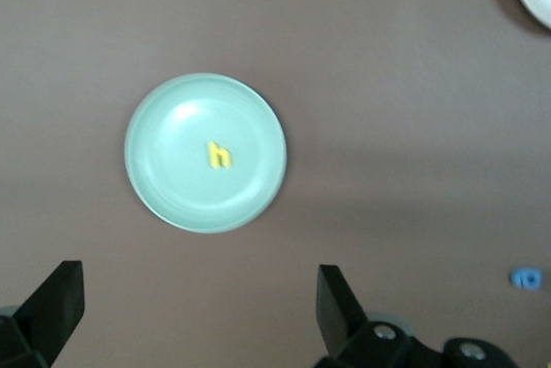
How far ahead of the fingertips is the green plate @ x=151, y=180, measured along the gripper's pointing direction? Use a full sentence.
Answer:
Only counting the approach direction, the green plate @ x=151, y=180 is forward of the fingertip plane by 35.5cm.
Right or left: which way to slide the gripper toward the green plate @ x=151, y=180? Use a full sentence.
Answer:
With respect to the fingers, the green plate @ x=151, y=180 is located on the left.
